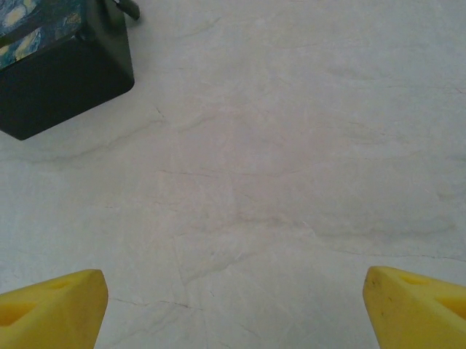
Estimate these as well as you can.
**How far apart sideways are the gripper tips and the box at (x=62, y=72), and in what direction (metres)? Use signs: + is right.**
-0.174

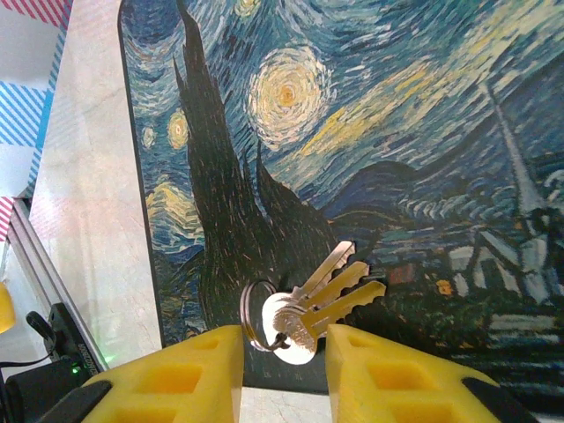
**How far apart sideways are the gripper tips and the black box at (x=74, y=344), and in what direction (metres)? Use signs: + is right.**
-0.231

